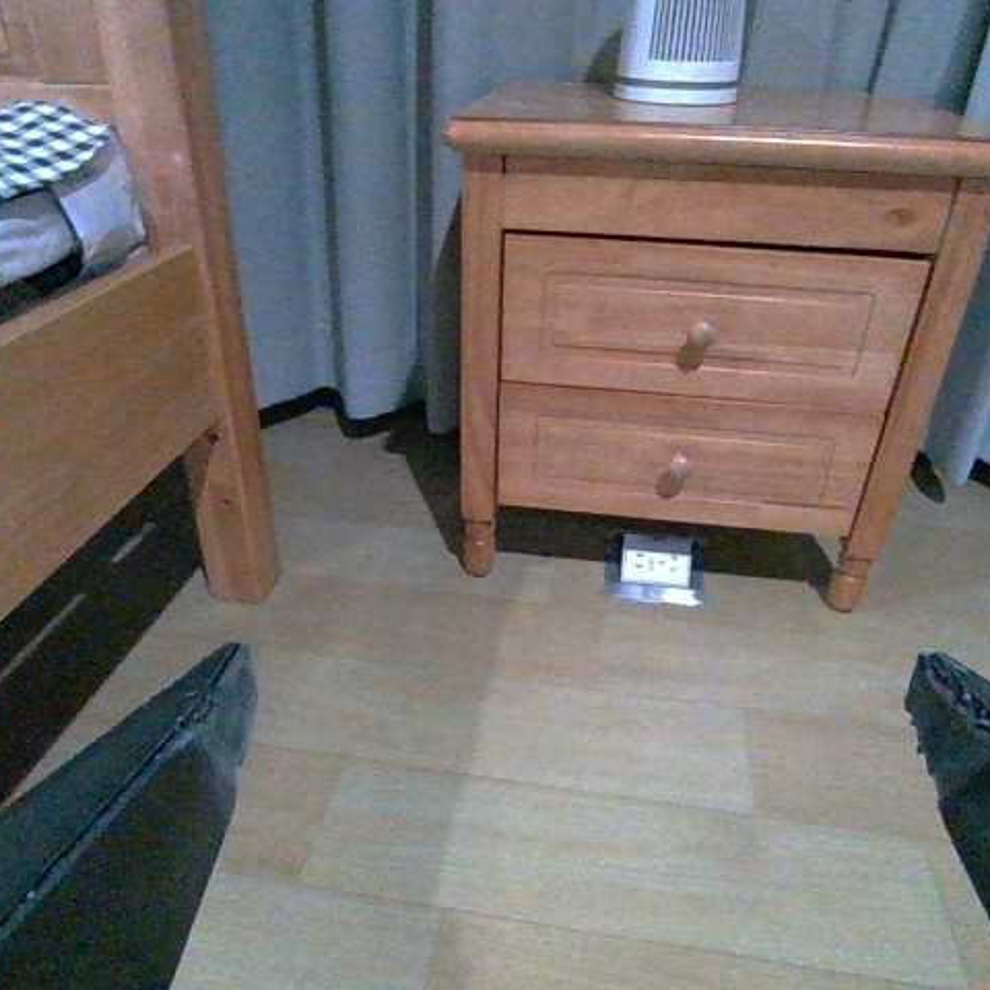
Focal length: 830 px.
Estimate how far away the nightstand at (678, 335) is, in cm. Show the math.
Physical size ~ 44.4 cm
Edges: (463, 315), (948, 362)
Size in the image = sqrt((948 - 463)**2 + (362 - 315)**2) = 487 px
Depth = focal length * physical size / size in the image = 830 * 44.4 / 487 = 75.7 cm
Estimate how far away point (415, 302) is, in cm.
109.8
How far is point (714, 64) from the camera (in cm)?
74.1
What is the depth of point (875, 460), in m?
0.796
